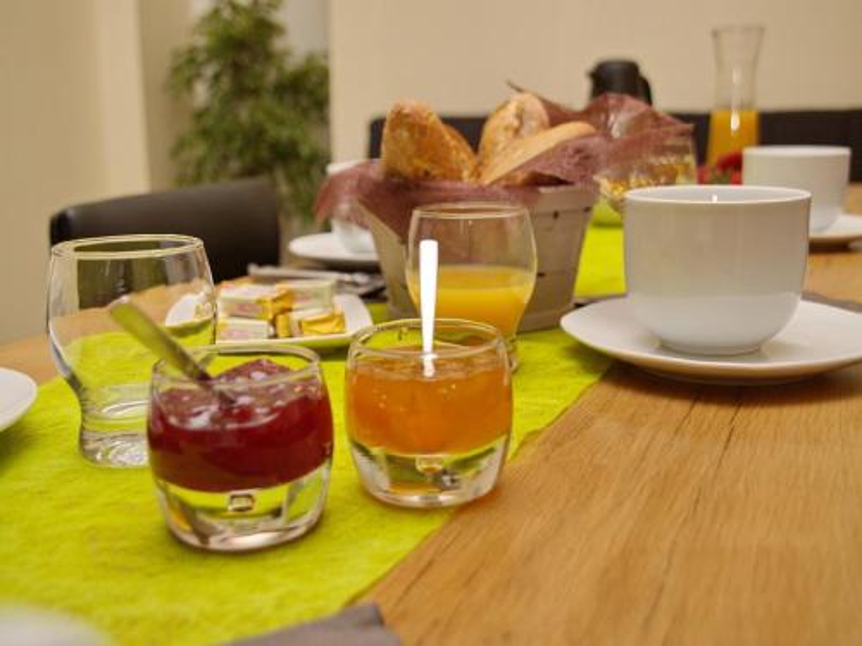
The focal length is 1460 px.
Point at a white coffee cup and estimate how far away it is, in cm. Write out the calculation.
Location: (716, 264)
Edges: (626, 278), (807, 248)
Apparent size = sqrt((807 - 626)^2 + (278 - 248)^2) = 183 px
True size ≈ 9.6 cm
Depth = focal length * true size / apparent size = 1460 * 9.6 / 183 = 76.6 cm
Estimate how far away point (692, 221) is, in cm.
75.6
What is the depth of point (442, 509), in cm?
63.5
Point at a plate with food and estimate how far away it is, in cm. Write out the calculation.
Location: (288, 314)
Edges: (219, 310), (369, 316)
Apparent size = sqrt((369 - 219)^2 + (316 - 310)^2) = 150 px
True size ≈ 8.9 cm
Depth = focal length * true size / apparent size = 1460 * 8.9 / 150 = 86.6 cm
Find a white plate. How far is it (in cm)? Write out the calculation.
Location: (328, 340)
Edges: (219, 343), (369, 314)
Apparent size = sqrt((369 - 219)^2 + (343 - 314)^2) = 153 px
True size ≈ 9.4 cm
Depth = focal length * true size / apparent size = 1460 * 9.4 / 153 = 89.7 cm
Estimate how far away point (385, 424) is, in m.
0.636
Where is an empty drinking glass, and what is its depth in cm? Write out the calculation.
Location: (112, 347)
Edges: (92, 460), (143, 236)
Apparent size = sqrt((143 - 92)^2 + (460 - 236)^2) = 230 px
True size ≈ 11.0 cm
Depth = focal length * true size / apparent size = 1460 * 11.0 / 230 = 69.8 cm
